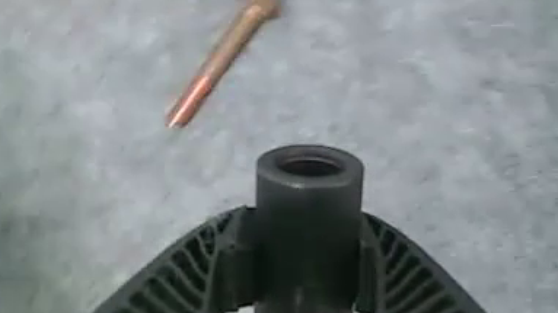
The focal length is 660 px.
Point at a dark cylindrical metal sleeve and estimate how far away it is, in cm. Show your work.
Location: (309, 187)
Edge pixels: (255, 252), (357, 256)
Size in pixels = √((357 - 255)² + (256 - 252)²) = 102 px
Physical size ≈ 1.9 cm
Depth = focal length × physical size / size in pixels = 660 × 1.9 / 102 = 12.3 cm
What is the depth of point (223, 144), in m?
0.306
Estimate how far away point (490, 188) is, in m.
0.285
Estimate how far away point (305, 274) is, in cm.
12.0
